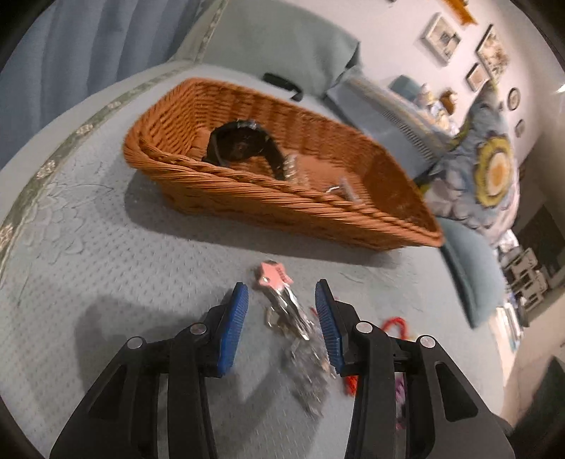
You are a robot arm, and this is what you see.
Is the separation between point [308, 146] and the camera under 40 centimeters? yes
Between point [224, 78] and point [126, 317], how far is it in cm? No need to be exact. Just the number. 70
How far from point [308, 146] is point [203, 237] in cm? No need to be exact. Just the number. 19
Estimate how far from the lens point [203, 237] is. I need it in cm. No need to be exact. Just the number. 15
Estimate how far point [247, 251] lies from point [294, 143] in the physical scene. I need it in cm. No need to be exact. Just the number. 17
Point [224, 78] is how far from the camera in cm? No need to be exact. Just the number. 54
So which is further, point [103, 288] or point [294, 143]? point [294, 143]
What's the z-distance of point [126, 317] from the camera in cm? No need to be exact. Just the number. 9
